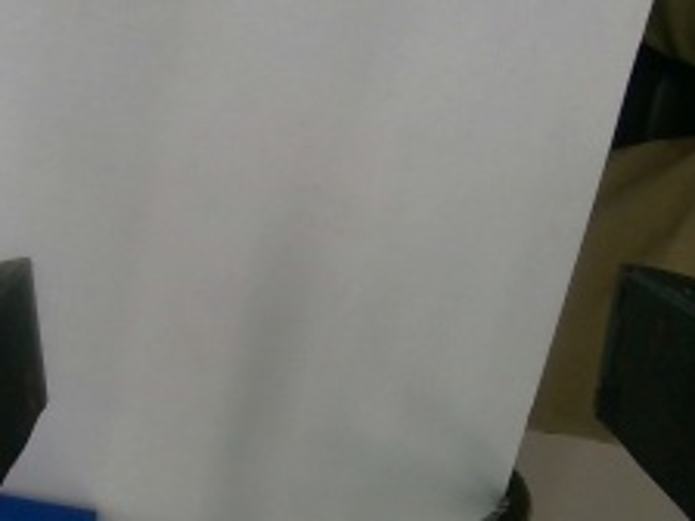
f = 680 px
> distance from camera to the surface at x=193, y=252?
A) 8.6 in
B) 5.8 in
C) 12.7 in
A
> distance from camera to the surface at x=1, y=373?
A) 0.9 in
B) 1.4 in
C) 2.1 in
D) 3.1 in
D
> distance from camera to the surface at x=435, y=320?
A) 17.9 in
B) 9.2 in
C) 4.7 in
B
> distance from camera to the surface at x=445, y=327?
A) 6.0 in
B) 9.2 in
B
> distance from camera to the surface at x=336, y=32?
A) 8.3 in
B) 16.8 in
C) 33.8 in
A
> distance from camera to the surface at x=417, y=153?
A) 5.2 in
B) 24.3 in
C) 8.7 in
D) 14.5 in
C
